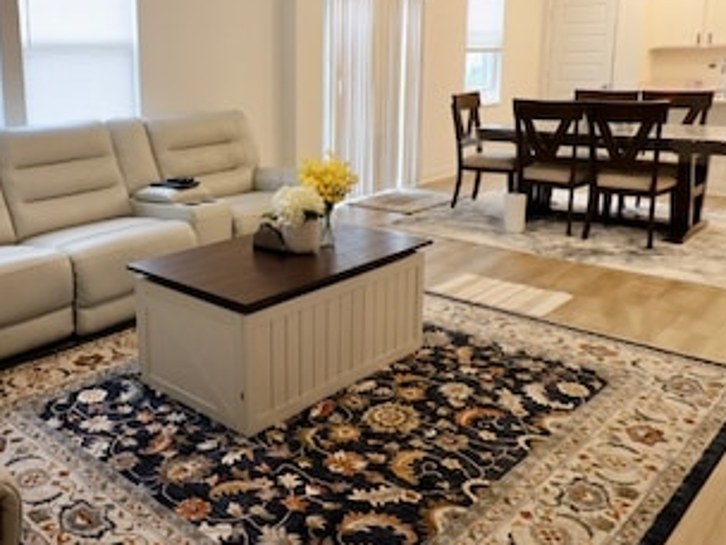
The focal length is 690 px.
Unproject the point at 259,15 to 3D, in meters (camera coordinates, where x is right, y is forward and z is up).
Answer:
(-0.80, 5.14, 1.97)

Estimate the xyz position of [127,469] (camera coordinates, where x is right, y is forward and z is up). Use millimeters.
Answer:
(-782, 2242, -653)

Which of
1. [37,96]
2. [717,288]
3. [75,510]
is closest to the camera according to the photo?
[75,510]

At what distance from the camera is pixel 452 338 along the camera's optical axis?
348 cm

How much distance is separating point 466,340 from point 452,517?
1.34 m

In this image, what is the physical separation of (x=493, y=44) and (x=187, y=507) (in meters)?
7.21

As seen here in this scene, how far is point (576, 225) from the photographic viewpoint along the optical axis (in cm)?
586

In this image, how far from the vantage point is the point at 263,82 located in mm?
5305

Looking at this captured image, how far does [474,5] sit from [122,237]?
579cm

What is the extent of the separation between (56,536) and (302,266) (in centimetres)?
132

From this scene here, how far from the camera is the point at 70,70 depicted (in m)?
3.86

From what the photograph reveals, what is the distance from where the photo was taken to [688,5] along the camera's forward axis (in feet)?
27.4

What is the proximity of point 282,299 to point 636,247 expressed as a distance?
3510 millimetres

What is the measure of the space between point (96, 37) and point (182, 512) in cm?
310

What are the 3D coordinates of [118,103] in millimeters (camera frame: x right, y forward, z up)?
(-1589, 4222, 1095)

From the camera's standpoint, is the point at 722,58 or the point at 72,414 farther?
the point at 722,58

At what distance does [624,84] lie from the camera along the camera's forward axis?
863 centimetres

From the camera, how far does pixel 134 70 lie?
14.0 ft

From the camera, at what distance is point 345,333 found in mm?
2847

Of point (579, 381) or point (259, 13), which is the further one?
point (259, 13)

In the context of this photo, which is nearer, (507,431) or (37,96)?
(507,431)

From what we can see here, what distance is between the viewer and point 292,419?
2.62 m

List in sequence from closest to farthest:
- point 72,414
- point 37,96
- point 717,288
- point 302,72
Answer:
point 72,414 < point 37,96 < point 717,288 < point 302,72
